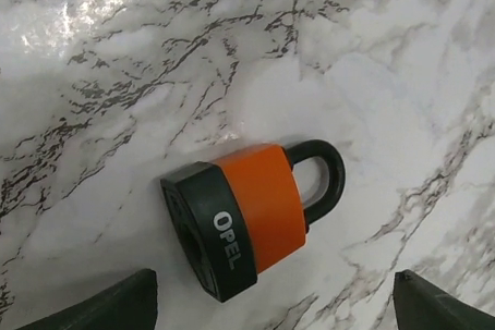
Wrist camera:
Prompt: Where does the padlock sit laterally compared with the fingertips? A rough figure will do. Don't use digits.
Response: One centimetre to the left.

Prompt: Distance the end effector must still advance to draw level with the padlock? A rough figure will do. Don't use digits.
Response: One centimetre.

